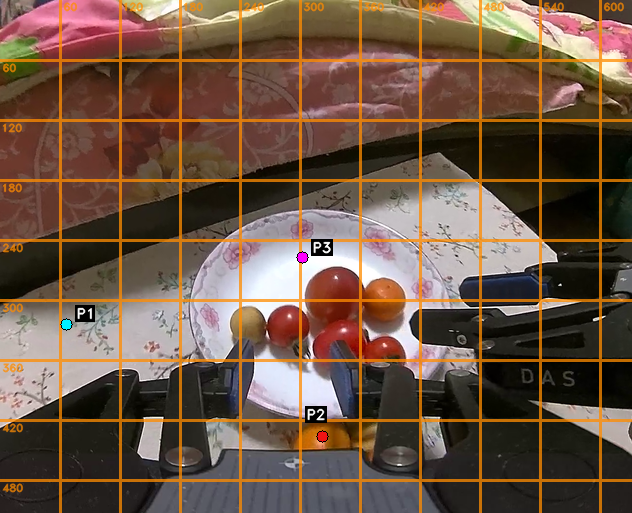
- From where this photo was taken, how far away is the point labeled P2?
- 18.4 centimeters.
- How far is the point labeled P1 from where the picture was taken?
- 24.7 centimeters.
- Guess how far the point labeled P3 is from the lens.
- 30.9 centimeters.
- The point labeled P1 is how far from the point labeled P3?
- 21.1 centimeters.
